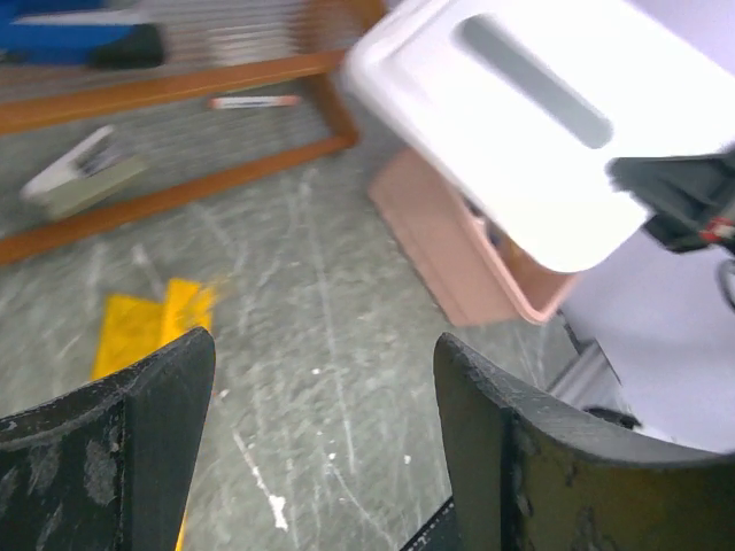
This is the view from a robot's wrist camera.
Along the viewing direction, how far away is point [190, 357]? (in mm)

120 mm.

distance camera point [716, 511]
(in mm)

42 mm.

Distance, point [431, 449] to point [363, 84]? (in mm)

442 mm.

